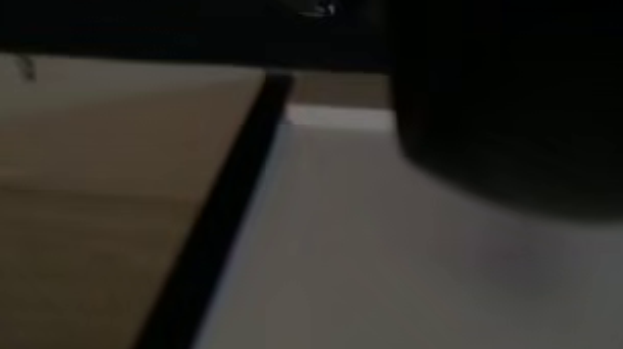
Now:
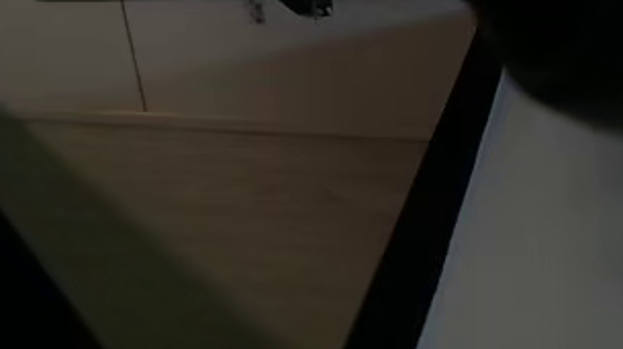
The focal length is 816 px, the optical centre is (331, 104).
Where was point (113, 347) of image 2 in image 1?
out of view
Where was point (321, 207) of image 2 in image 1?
[92, 272]
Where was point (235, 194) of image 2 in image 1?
[0, 257]
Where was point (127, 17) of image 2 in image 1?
out of view
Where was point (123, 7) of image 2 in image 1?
out of view
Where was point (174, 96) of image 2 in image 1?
out of view
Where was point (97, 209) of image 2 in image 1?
out of view
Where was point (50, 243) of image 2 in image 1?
out of view
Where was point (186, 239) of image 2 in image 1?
out of view
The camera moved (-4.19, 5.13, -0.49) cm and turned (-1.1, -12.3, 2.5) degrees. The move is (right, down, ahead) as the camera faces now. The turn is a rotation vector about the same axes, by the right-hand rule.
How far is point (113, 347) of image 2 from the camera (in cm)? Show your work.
In image 1: out of view, so can't triangulate
Estimated depth ≈ 101.2 cm
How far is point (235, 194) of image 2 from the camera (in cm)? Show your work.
In image 1: (0, 257)
Lens distortion: small
With the camera's turn undone = (0, 257) rotated by (1.1, 12.3, -2.5) degrees = (197, 242)
Shift in y = 242 - 194 = 48 px
Pixels from centre = 242 - 104 = 138 px
Depth = (focal length × move down - pixels from centre × move ahead) / shift = (816 × 5.13 - 138 × (-0.49)) / 48 = (4186.08 - (-67.62)) / 48 = 4253.7 / 48 = 88.6 cm
